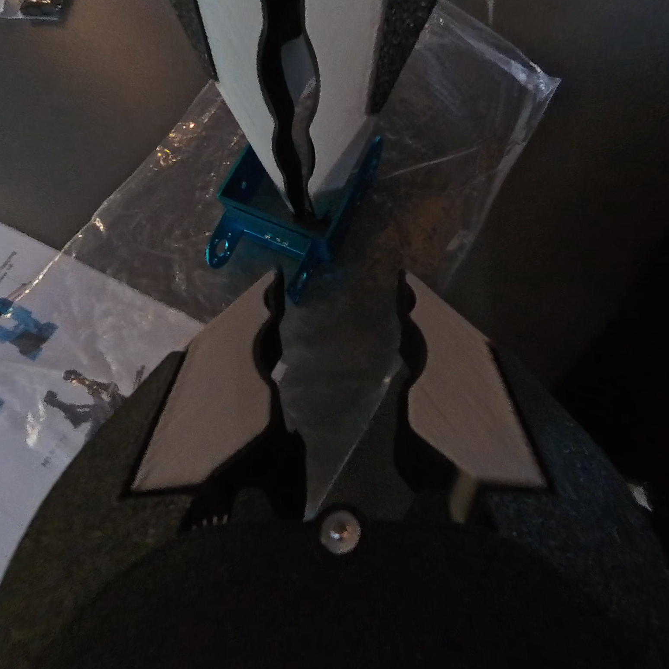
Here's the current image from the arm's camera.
closer one? the surface at (99, 0) / the surface at (349, 426)

The surface at (349, 426).

The surface at (291, 270) to the surface at (449, 108), how far?

~12.8 cm.

What's the distance to the surface at (511, 193) from the camera position?

~17.2 cm.

Depth reading at the surface at (291, 270)?

~17.2 cm.

Now find how far the surface at (369, 448) is from the surface at (349, 426).

~1.3 cm.

What's the depth to the surface at (449, 108)?

~18.4 cm.

Determine whether the surface at (369, 448) is located at a distance greater than 31 cm from the camera. Reply YES or NO.

NO.

